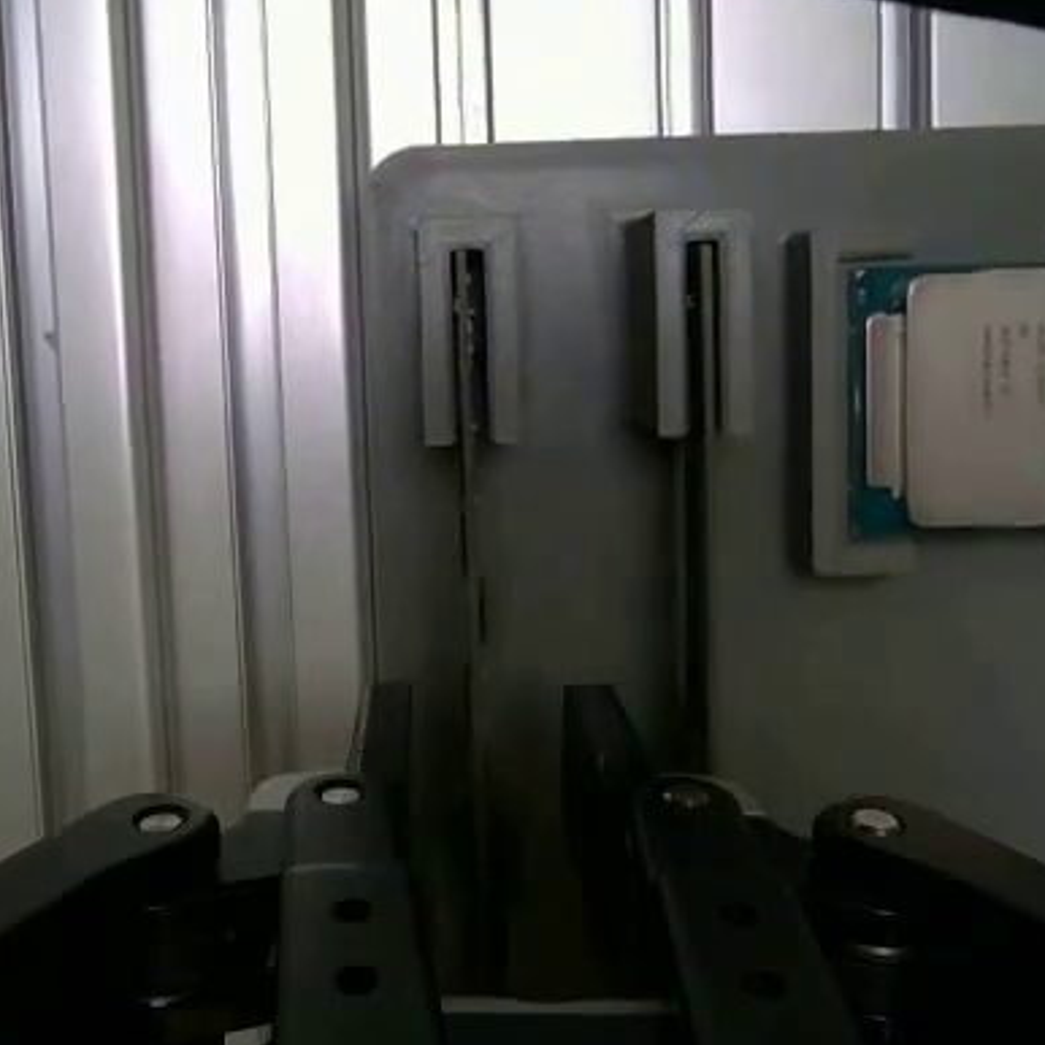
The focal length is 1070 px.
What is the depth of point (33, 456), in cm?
19.4
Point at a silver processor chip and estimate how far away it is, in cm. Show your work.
Position in the image: (1019, 356)
Edges: (1020, 269), (1020, 526)
Size in pixels = 526 - 269 = 257 px
True size: about 4.2 cm
Distance from the camera = focal length * true size / size in pixels = 1070 * 4.2 / 257 = 17.5 cm
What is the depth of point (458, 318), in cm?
16.1
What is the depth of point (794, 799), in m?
0.191
